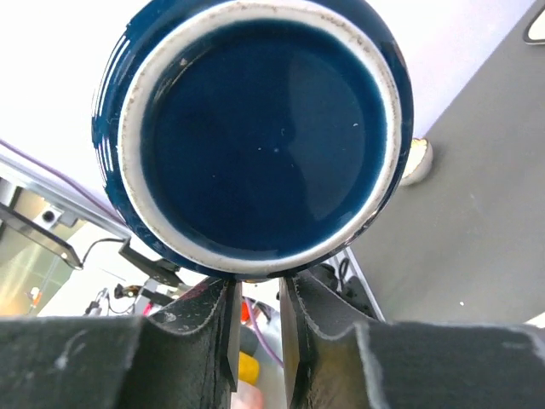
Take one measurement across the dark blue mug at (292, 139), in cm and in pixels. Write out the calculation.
Actual size ≈ 9.4 cm
Endpoints: (93, 139), (410, 139)
Size in the image = 410 − 93 = 317 px
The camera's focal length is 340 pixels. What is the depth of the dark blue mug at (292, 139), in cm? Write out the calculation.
Depth = focal length × actual size / size in the image = 340 × 9.4 / 317 = 10.1 cm
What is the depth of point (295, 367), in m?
0.074
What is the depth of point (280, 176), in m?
0.109
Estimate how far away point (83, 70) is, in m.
0.638
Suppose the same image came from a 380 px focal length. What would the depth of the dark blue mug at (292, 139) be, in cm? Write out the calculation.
Depth = focal length × actual size / size in the image = 380 × 9.4 / 317 = 11.3 cm
